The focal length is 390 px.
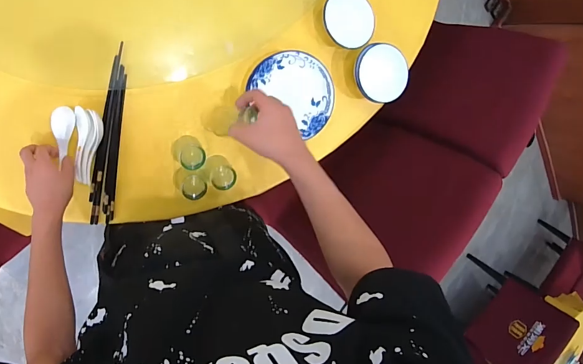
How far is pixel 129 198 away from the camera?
2.113 ft

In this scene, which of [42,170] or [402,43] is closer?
[42,170]

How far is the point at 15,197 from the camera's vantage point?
1.877 ft

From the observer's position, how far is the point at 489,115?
2.474ft

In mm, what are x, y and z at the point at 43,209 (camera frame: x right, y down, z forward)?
(-356, 48, 476)

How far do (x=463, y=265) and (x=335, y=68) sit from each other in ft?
6.610

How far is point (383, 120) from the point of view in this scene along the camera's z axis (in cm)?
88.0

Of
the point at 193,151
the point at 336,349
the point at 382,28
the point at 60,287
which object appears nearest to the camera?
the point at 336,349

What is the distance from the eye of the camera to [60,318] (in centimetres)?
42.0

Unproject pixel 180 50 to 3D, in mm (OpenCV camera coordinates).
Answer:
(-182, -223, 605)

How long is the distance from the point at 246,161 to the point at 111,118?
0.258m

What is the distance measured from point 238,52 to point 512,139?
0.610 m

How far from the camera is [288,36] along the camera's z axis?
67.1cm

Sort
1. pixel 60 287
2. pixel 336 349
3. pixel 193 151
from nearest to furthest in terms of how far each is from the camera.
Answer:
pixel 336 349
pixel 60 287
pixel 193 151

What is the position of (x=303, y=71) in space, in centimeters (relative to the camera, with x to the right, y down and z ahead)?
(2.7, -19.6, 67.4)

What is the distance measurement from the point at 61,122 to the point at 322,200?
1.427 feet

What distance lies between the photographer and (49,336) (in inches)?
15.62

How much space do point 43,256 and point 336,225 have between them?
408mm

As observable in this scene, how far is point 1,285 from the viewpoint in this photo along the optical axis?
1325mm

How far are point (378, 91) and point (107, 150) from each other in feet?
1.663

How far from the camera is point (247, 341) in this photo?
30.3 centimetres

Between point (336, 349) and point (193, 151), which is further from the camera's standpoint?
point (193, 151)

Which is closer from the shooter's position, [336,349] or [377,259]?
[336,349]
